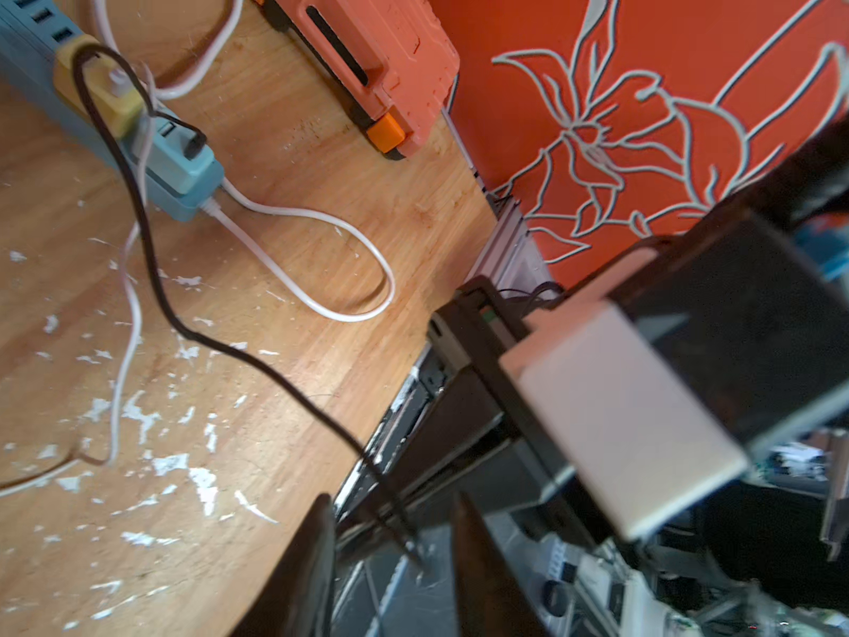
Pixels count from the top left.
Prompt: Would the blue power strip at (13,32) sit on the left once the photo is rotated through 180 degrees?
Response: no

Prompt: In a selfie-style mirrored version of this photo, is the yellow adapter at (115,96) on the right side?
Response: yes

